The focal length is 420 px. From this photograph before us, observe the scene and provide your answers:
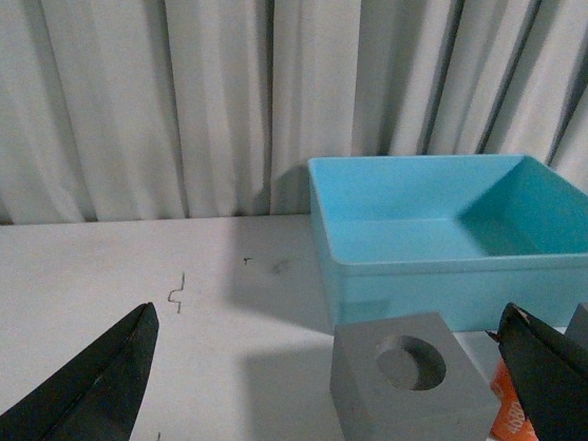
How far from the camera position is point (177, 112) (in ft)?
1.738

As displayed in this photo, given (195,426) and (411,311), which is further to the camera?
(411,311)

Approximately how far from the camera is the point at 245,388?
1.259 ft

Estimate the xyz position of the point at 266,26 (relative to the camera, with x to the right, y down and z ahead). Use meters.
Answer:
(-0.033, -0.228, 0.493)

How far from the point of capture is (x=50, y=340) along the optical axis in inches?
16.91

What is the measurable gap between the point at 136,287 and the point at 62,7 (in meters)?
0.322

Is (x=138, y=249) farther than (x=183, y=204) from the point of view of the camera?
No

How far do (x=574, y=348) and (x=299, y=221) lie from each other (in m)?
0.553

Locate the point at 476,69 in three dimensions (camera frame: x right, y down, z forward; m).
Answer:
(0.231, -0.192, 0.537)

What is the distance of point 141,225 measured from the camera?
0.622m

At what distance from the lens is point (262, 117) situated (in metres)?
0.551

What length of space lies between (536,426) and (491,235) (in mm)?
562

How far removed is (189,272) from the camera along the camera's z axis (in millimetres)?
527

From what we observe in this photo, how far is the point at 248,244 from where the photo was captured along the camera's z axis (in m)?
0.580

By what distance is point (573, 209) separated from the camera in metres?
0.508

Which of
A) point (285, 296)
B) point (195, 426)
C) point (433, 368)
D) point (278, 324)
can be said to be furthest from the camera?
point (285, 296)

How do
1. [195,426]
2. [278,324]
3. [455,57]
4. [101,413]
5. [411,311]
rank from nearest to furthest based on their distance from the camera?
[101,413] < [195,426] < [411,311] < [278,324] < [455,57]

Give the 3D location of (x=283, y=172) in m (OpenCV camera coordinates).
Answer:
(-0.015, -0.068, 0.598)

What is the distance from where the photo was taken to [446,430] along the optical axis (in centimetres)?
28.2

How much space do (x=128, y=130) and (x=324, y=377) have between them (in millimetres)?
386

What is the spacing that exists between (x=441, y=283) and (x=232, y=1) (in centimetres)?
37.3

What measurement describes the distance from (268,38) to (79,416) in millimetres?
499

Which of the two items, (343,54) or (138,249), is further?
(138,249)
